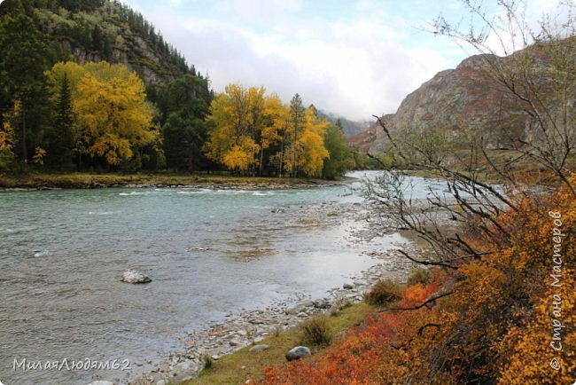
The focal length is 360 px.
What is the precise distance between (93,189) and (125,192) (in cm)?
419

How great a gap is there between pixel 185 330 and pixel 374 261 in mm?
9173

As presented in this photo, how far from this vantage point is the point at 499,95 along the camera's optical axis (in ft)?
20.8

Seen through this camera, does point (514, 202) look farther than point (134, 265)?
No

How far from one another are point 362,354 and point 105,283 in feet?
29.4

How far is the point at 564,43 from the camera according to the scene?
16.8 feet

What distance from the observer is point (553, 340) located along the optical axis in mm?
3275

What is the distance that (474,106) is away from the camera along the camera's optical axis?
21.6 feet

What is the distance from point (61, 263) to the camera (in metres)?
13.2

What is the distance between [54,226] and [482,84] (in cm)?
2068

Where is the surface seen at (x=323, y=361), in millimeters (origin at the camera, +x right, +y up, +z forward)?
(623, -3006, 6359)

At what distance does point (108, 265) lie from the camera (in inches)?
523

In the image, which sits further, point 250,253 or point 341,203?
point 341,203

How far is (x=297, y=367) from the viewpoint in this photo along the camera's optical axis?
243 inches

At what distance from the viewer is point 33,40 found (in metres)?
41.0

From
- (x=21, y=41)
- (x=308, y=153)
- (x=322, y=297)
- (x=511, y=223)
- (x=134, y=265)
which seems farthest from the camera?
(x=308, y=153)

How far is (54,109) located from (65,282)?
40.8m

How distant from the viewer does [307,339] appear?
25.3 ft

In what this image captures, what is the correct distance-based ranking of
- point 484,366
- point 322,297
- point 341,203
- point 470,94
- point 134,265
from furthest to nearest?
point 341,203 > point 134,265 > point 322,297 > point 470,94 > point 484,366

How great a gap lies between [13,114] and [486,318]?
162 feet

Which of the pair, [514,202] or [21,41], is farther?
[21,41]

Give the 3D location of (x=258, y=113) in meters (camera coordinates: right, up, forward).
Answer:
(-4.77, 12.61, 57.44)

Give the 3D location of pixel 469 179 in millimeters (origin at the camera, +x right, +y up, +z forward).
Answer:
(2773, 197, 5465)
